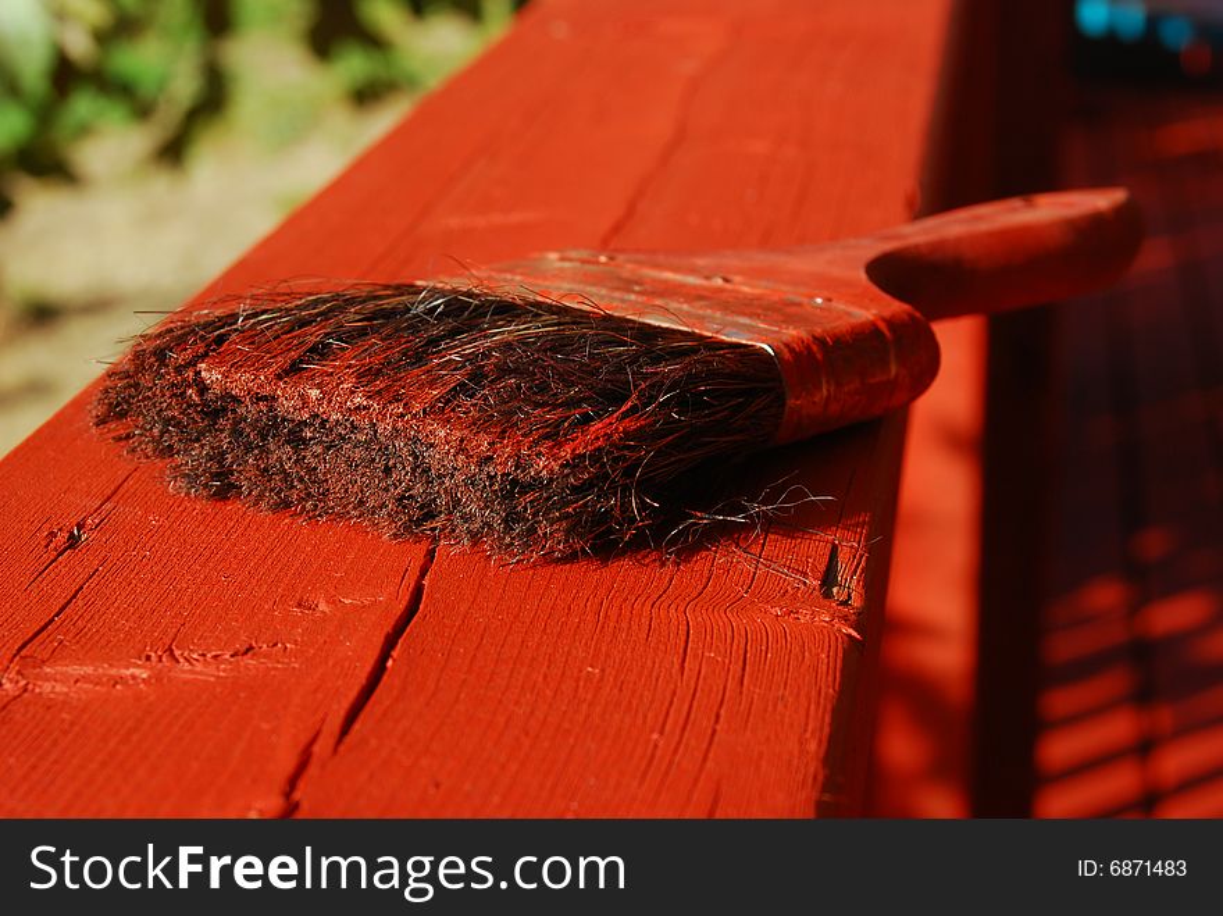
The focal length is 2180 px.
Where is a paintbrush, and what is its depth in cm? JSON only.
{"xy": [577, 373], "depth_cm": 39.4}
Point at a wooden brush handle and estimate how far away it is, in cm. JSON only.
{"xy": [1008, 252], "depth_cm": 48.8}
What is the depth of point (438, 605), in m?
0.373
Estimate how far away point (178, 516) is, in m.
0.399
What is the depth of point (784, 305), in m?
0.429
